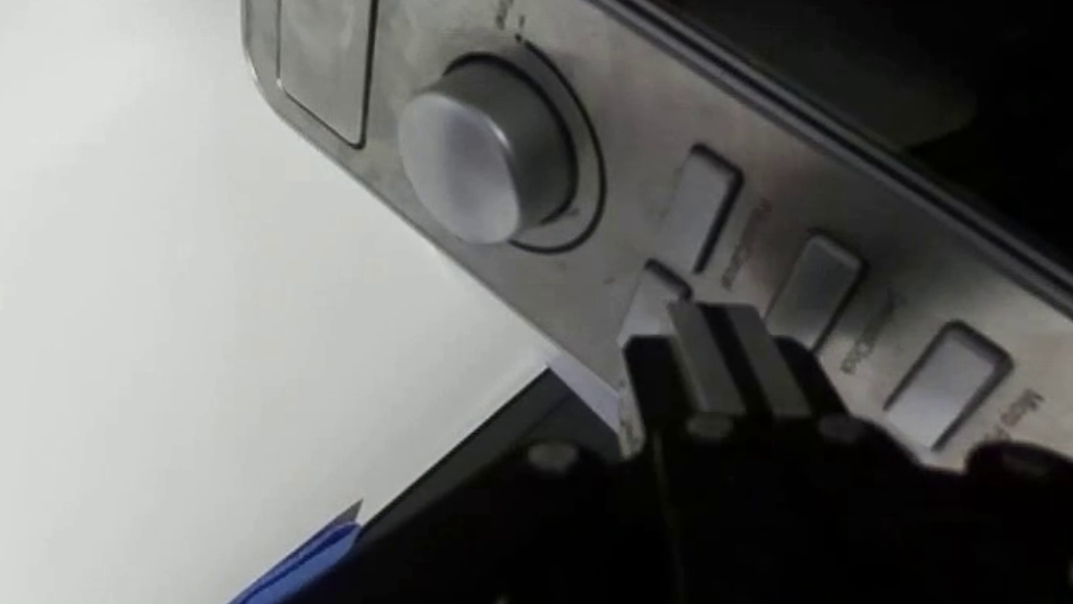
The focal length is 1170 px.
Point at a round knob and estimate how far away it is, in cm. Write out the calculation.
Pixel: (484, 130)
Edge pixels: (436, 83), (537, 225)
Apparent size = sqrt((537 - 436)**2 + (225 - 83)**2) = 174 px
Actual size ~ 3.0 cm
Distance = focal length * actual size / apparent size = 1170 * 3.0 / 174 = 20.2 cm
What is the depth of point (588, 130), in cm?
19.4
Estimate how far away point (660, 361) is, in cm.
15.9
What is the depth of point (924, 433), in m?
0.173
